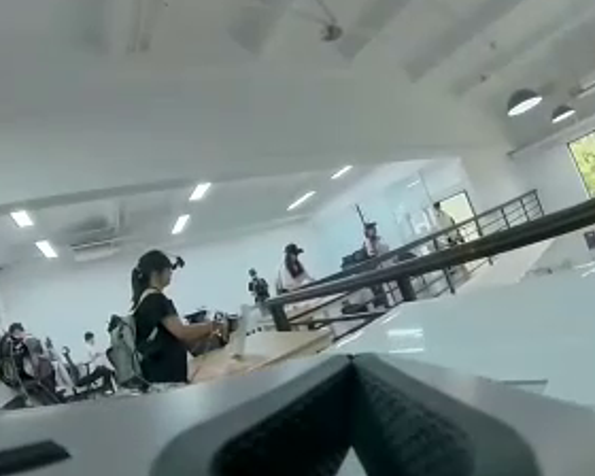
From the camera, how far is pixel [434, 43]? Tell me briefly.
About 371 centimetres.
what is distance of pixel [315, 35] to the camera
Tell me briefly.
Depth: 318 centimetres.
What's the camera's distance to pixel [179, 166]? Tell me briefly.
Roughly 261 centimetres from the viewpoint.
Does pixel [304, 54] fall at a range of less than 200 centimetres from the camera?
no
